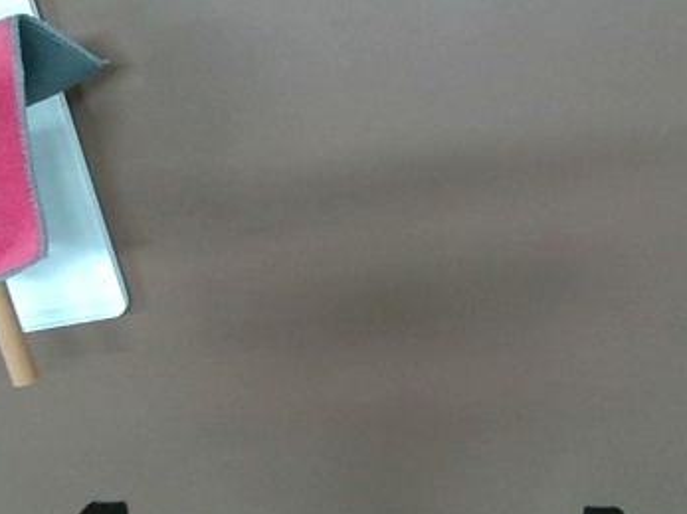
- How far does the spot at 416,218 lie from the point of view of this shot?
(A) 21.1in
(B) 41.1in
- A
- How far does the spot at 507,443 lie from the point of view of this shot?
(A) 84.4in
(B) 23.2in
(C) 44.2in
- B
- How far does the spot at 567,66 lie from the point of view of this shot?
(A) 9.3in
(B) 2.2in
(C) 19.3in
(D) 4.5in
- C
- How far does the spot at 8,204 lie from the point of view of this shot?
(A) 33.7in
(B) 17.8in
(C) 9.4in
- B
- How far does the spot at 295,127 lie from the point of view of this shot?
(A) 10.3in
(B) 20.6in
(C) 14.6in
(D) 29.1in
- B
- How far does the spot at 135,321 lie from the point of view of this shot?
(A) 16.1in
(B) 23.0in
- B
